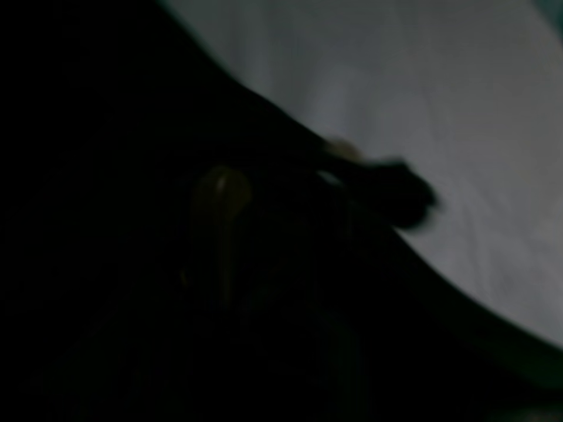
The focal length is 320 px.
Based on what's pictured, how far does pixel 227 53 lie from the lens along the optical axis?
0.188m

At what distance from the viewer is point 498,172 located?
0.244 meters

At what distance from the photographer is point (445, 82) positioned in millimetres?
233

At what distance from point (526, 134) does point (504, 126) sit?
0.021 meters

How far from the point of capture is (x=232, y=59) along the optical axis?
188 millimetres

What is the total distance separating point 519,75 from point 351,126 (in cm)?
15.0

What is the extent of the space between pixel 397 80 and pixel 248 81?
0.105 meters

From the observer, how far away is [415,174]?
0.225m

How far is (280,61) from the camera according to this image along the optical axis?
0.201 metres

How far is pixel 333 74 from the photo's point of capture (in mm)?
210

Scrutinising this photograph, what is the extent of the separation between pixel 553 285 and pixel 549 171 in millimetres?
89

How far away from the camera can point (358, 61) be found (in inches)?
8.48

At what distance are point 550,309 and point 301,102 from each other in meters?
0.251

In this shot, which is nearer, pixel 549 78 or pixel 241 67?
pixel 241 67

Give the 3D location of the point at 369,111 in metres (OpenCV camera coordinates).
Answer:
(0.058, -0.067, 0.217)

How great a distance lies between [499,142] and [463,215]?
6.5cm

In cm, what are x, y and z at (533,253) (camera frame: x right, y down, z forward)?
(19.2, 3.3, 25.2)

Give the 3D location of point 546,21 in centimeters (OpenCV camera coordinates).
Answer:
(21.0, -15.0, 26.1)

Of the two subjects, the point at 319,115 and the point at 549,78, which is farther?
the point at 549,78

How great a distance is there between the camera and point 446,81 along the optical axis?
234mm
